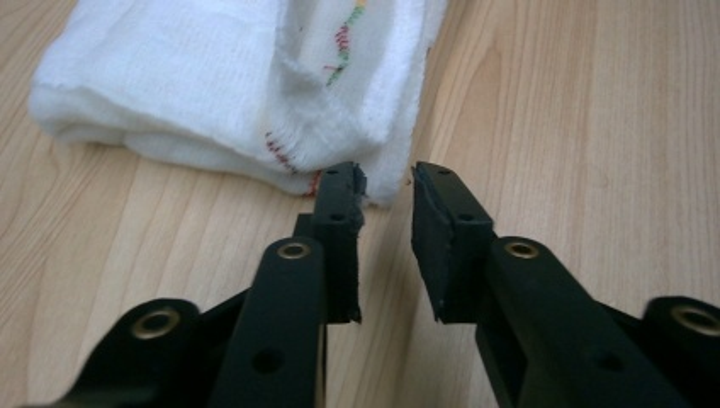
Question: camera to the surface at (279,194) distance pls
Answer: 0.13 m

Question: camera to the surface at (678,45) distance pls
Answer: 0.15 m

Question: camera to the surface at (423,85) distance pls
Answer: 0.15 m

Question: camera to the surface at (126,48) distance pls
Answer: 0.12 m

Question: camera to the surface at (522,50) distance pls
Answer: 0.15 m

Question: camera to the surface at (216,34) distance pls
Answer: 0.12 m

